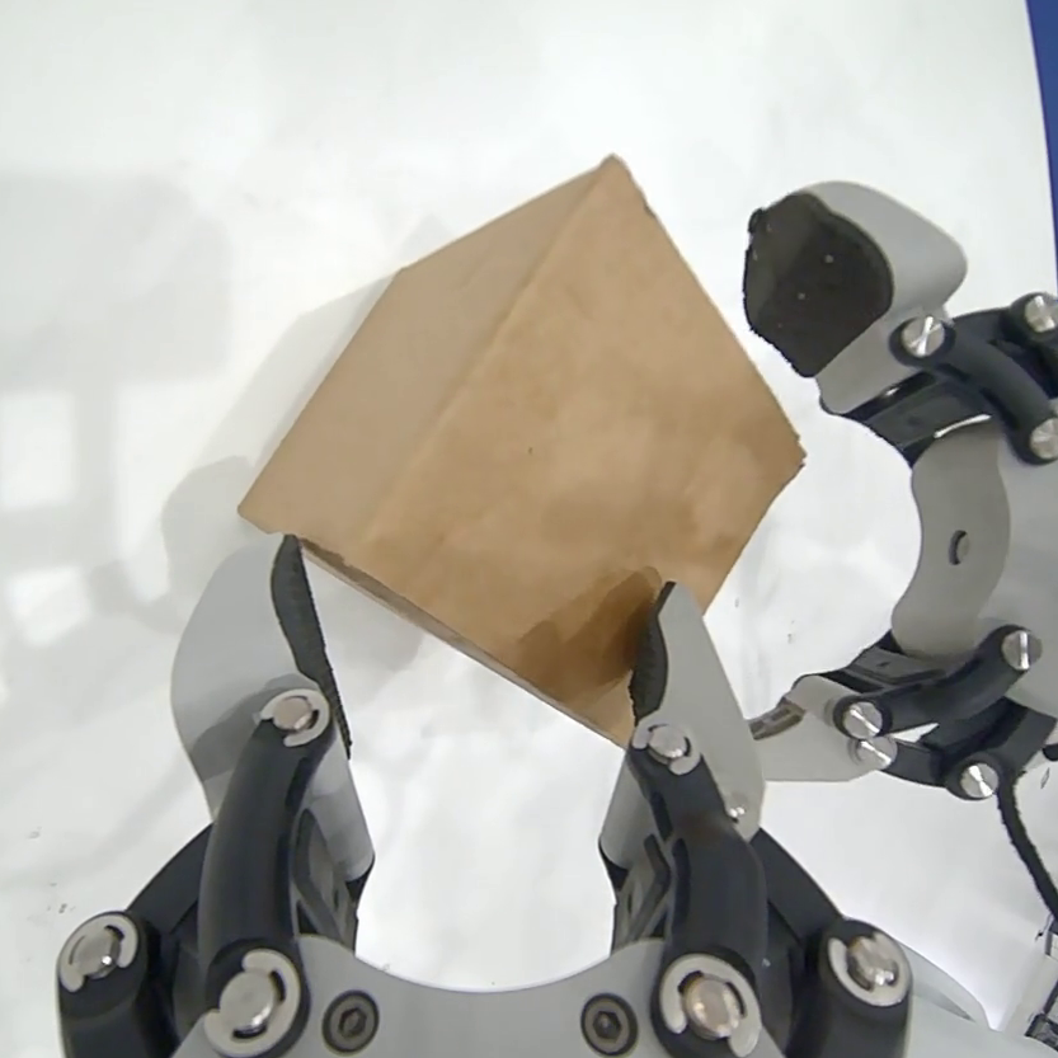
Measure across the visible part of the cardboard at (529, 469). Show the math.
Actual size ≈ 8.1 cm
Edge pixels: (428, 629), (672, 246)
Size in pixels = √((672 - 428)² + (629 - 246)²) = 454 px
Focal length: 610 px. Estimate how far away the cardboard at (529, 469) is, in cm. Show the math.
Distance = focal length × actual size / size in pixels = 610 × 8.1 / 454 = 10.9 cm
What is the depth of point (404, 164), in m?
0.16
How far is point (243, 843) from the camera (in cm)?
6.7
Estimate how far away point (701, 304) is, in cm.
11.4
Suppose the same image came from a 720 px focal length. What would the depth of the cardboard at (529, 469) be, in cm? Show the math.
Distance = focal length × actual size / size in pixels = 720 × 8.1 / 454 = 12.8 cm
